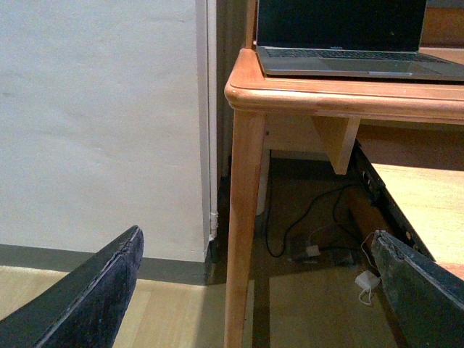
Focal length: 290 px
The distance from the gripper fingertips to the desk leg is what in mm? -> 265
